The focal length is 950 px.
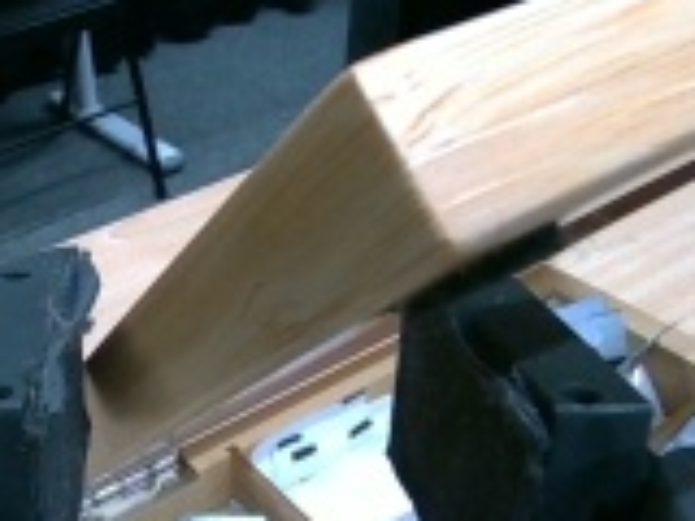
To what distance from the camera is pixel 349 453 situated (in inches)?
11.53

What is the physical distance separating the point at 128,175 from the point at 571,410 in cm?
194.4

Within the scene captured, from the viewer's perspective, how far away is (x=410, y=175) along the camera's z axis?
0.065 meters

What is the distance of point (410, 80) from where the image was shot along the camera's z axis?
0.224 feet

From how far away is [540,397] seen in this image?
81 millimetres

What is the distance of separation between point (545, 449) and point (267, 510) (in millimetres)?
195

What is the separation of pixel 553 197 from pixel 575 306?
0.900 feet

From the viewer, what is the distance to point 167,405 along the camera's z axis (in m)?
0.102

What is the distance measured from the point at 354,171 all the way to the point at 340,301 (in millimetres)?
11

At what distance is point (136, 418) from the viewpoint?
0.362 ft

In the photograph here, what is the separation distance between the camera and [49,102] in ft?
7.397

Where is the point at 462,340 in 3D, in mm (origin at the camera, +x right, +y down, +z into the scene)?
(10, 8, 91)

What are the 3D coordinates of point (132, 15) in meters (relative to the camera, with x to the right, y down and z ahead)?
(-0.389, -0.441, 1.704)

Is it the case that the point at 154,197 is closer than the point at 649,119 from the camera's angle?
No

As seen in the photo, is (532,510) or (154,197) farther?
(154,197)

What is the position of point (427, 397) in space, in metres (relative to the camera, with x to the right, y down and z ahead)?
(0.008, 0.014, 0.098)

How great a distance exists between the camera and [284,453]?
283mm

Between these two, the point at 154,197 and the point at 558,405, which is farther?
the point at 154,197

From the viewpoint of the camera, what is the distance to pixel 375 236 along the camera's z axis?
69mm

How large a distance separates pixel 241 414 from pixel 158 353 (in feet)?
0.608
